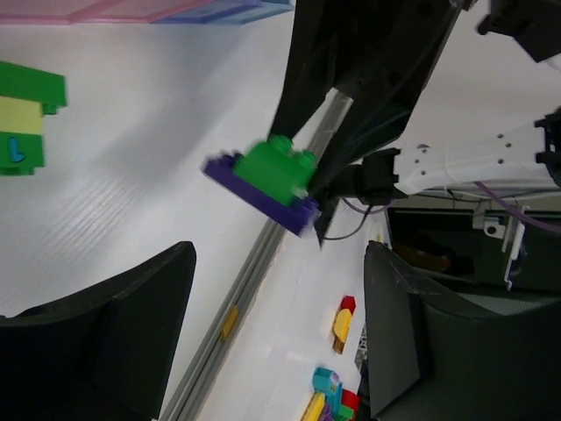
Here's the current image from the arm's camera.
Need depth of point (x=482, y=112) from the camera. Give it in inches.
29 inches
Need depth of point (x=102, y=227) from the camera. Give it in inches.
11 inches
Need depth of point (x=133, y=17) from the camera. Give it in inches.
11 inches
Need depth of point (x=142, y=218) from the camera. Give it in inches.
12 inches
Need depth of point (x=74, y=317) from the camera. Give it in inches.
3 inches
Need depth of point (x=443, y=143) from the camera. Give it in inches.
33 inches
